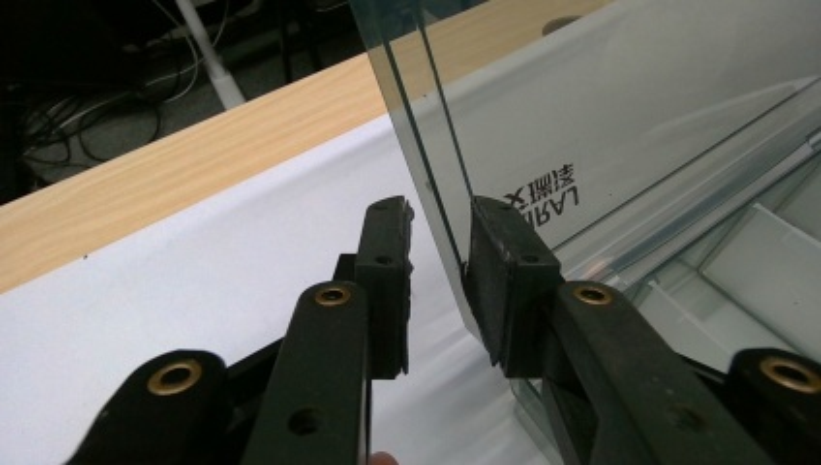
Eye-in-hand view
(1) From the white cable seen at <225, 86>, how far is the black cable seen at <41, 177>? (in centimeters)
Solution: Around 57.3 cm.
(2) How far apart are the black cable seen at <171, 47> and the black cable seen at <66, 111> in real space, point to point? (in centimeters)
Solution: Around 41.1 cm.
